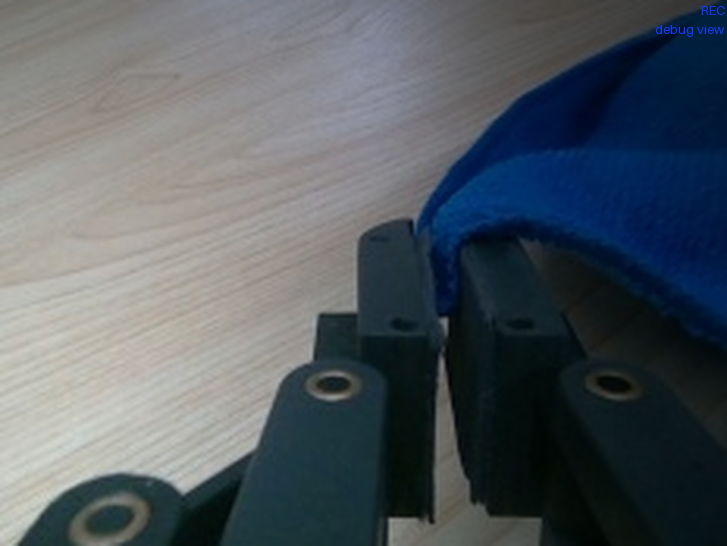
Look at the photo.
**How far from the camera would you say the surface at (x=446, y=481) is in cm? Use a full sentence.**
The surface at (x=446, y=481) sits 14.8 centimetres from the camera.

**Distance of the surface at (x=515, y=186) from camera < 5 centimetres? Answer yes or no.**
No

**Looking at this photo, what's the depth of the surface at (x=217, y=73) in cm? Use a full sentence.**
Judging by eye, the surface at (x=217, y=73) is 23.7 centimetres from the camera.

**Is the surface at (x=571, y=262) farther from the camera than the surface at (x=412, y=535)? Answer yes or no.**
Yes

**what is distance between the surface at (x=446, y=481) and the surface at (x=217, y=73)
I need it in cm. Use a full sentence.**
The real-world distance between the surface at (x=446, y=481) and the surface at (x=217, y=73) is approximately 16.1 centimetres.

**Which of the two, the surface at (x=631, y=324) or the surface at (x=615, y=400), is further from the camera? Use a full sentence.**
In terms of distance to the camera, between the surface at (x=631, y=324) and the surface at (x=615, y=400) the larger belongs to the surface at (x=631, y=324).

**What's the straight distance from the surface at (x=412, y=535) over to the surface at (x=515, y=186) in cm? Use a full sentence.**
The Euclidean distance from the surface at (x=412, y=535) to the surface at (x=515, y=186) measures 7.6 centimetres.

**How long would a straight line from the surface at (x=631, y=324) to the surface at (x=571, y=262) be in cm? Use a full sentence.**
The real-world distance between the surface at (x=631, y=324) and the surface at (x=571, y=262) is approximately 2.3 centimetres.

